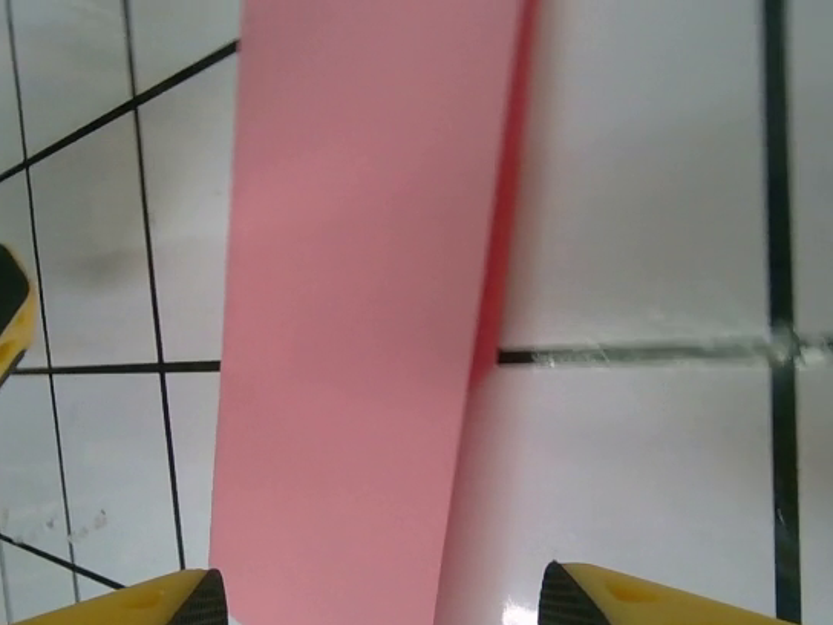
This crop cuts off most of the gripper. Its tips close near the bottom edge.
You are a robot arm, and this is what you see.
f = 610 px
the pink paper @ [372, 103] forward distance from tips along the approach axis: 105 millimeters
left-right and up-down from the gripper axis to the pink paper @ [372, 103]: left by 2 millimeters and up by 65 millimeters
